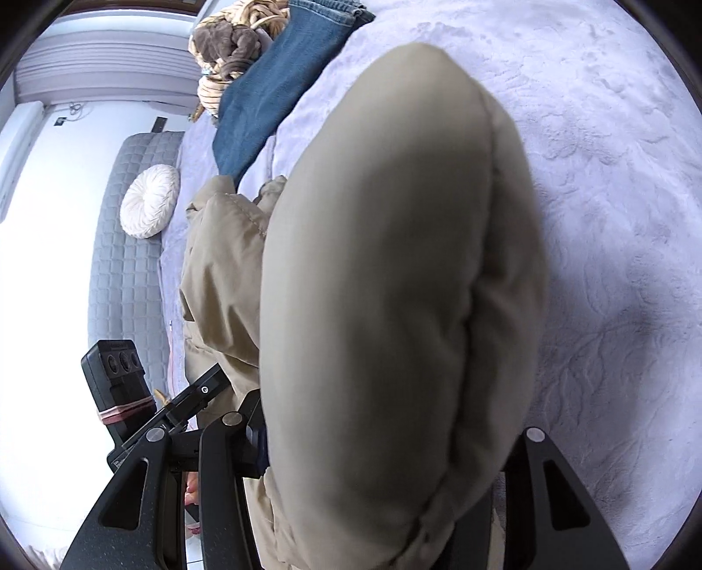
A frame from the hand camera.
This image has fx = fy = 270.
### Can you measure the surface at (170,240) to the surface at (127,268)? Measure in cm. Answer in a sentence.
They're about 32.4 centimeters apart.

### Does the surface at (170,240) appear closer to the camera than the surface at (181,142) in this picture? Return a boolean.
true

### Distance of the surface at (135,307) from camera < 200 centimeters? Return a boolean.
true

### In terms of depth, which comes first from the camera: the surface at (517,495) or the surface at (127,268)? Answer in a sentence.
Pretty sure it's the surface at (517,495).

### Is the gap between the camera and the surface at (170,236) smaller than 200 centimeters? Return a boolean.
true

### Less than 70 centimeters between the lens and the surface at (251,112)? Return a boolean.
true

